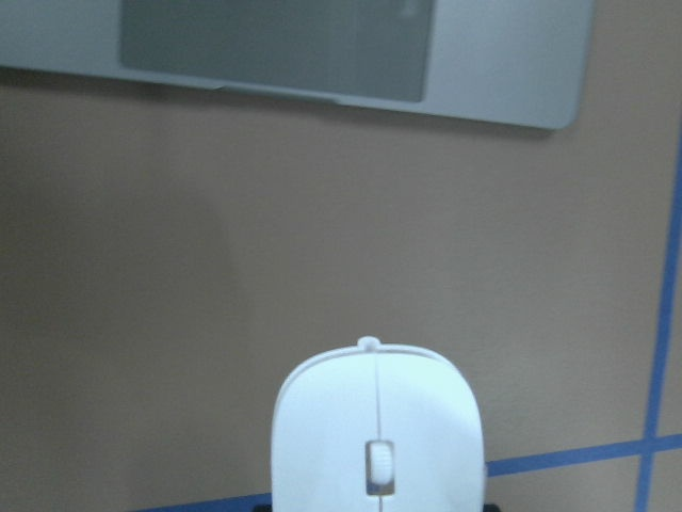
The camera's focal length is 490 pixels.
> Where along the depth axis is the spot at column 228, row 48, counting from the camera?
0.218 m
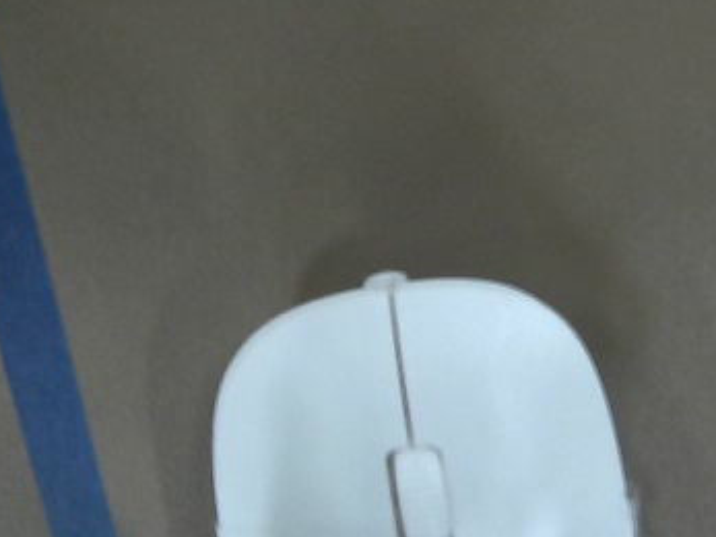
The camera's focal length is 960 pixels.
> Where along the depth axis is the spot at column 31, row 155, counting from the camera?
0.134 m
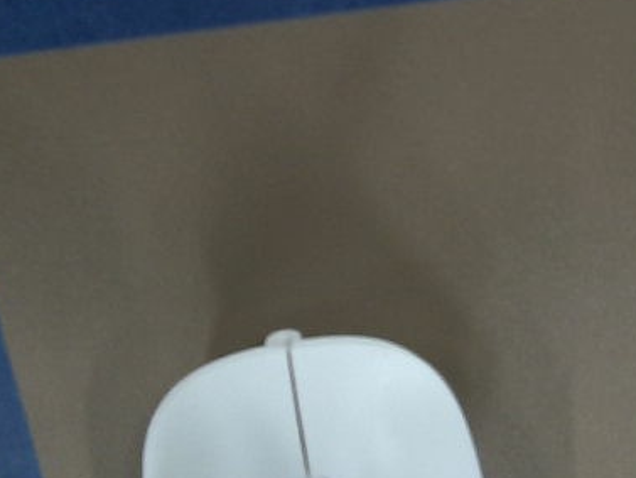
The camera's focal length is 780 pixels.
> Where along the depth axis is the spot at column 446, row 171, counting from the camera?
0.130 m
